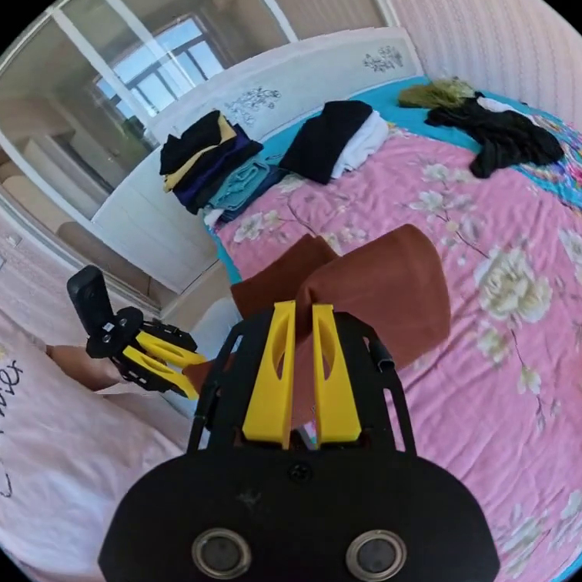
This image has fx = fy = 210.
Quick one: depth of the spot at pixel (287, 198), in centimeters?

about 80.8 cm

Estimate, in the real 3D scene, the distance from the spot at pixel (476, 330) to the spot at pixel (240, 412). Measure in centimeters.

about 48.7 cm

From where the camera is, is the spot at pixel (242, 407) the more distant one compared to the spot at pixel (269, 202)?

no

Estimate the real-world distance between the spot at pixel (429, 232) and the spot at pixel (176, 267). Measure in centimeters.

about 194.9 cm

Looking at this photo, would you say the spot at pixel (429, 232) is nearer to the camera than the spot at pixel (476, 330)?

no

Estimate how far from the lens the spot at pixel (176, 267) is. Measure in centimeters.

about 182.5 cm

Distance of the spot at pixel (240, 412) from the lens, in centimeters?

about 6.3 cm

